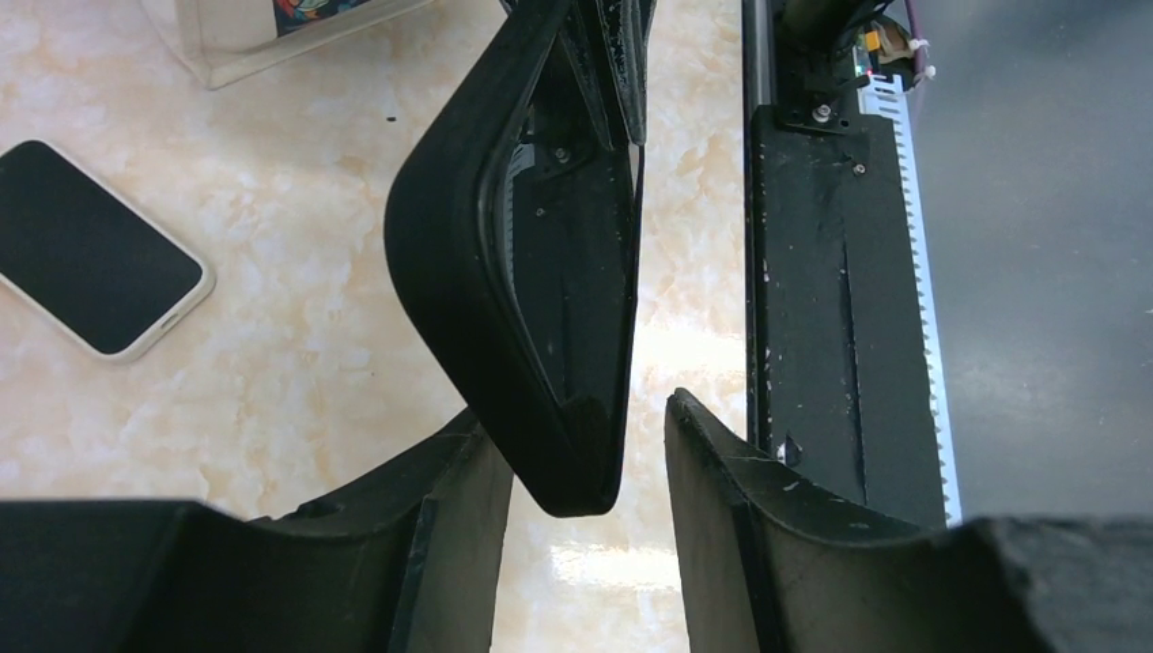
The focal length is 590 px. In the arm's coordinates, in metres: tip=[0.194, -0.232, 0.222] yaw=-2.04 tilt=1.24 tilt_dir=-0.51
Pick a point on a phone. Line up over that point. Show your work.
Phone: pixel (94, 264)
Where the gripper would land: (586, 403)
Gap right in the image ≈ -0.268 m
Gap up in the image ≈ 0.119 m
Image right, in the arm's axes = (cos(yaw), sin(yaw)) = (cos(-2.04), sin(-2.04)) = (-0.452, -0.892)
Image up, in the arm's axes = (-sin(yaw), cos(yaw)) = (0.892, -0.452)
Move = gap right × image right + gap up × image up = -0.268 × (-0.452, -0.892) + 0.119 × (0.892, -0.452) = (0.227, 0.185) m
New position = tip + move = (0.194, -0.232) + (0.227, 0.185) = (0.421, -0.047) m
Length of the move = √(0.227² + 0.185²) = 0.293 m
Lined up before the move (within 0.02 m)? 0.293 ≥ 0.02, so no
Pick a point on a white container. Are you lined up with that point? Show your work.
White container: pixel (230, 37)
Where the gripper would land: (586, 403)
Gap right in the image ≈ -0.213 m
Gap up in the image ≈ 0.272 m
Image right, in the arm's axes = (cos(yaw), sin(yaw)) = (cos(-2.04), sin(-2.04)) = (-0.452, -0.892)
Image up, in the arm's axes = (-sin(yaw), cos(yaw)) = (0.892, -0.452)
Move = gap right × image right + gap up × image up = -0.213 × (-0.452, -0.892) + 0.272 × (0.892, -0.452) = (0.339, 0.067) m
New position = tip + move = (0.194, -0.232) + (0.339, 0.067) = (0.533, -0.165) m
Length of the move = √(0.339² + 0.067²) = 0.346 m
Lined up (within 0.02 m)? 0.346 ≥ 0.02, so no
